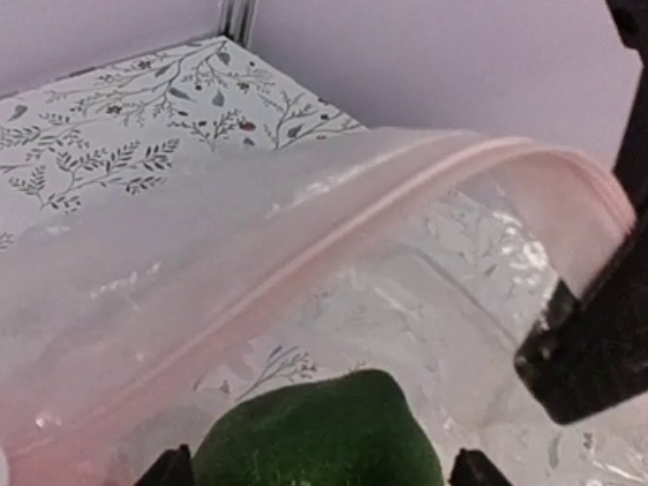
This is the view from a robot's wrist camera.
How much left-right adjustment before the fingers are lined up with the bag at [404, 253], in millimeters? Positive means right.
63
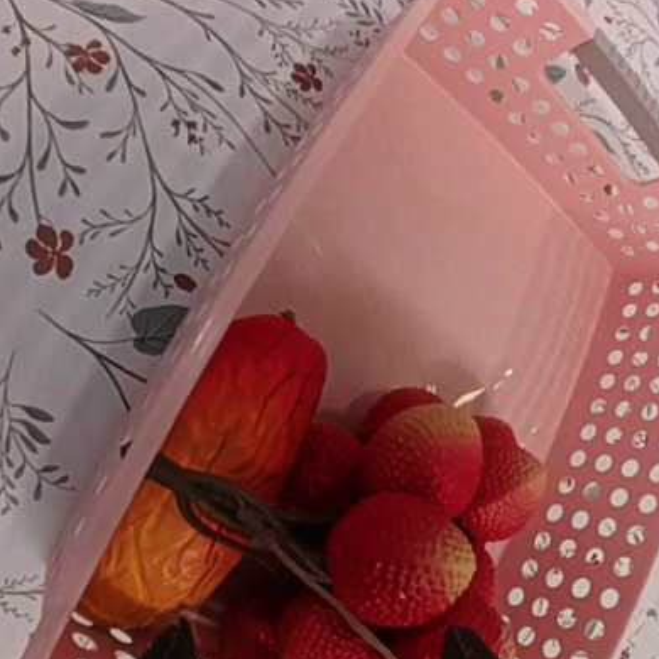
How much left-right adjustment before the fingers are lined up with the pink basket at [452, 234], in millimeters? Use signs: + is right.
60
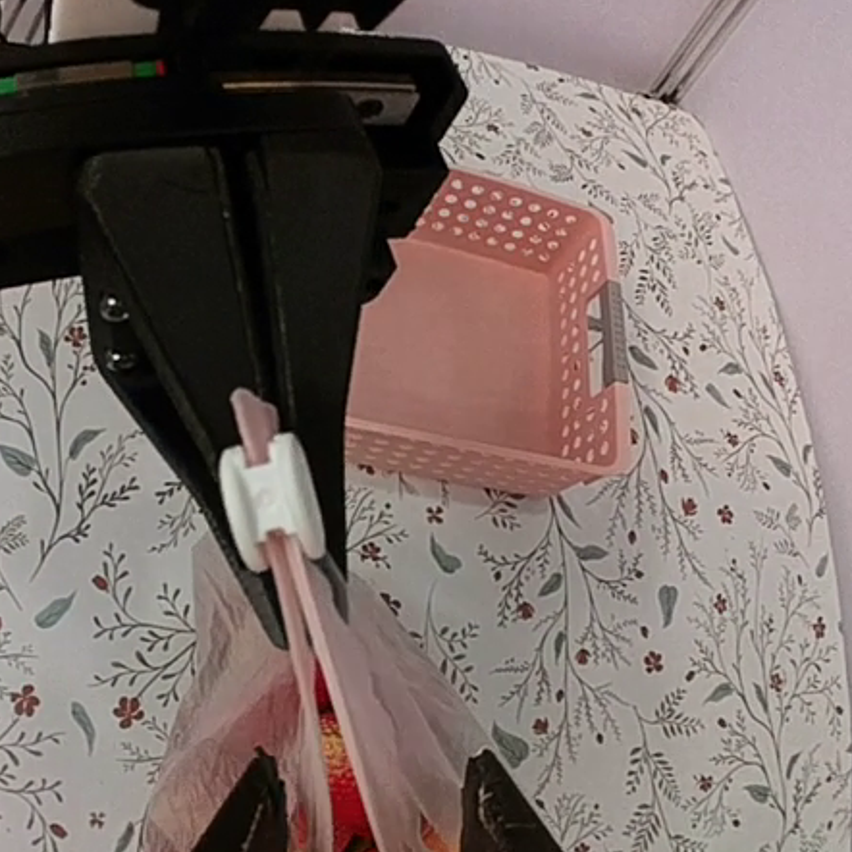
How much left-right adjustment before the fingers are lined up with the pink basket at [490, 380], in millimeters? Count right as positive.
91
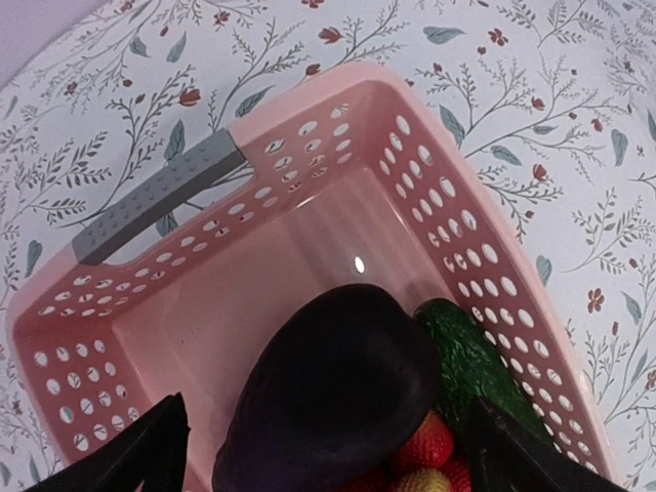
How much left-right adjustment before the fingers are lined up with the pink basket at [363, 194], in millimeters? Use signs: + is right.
21
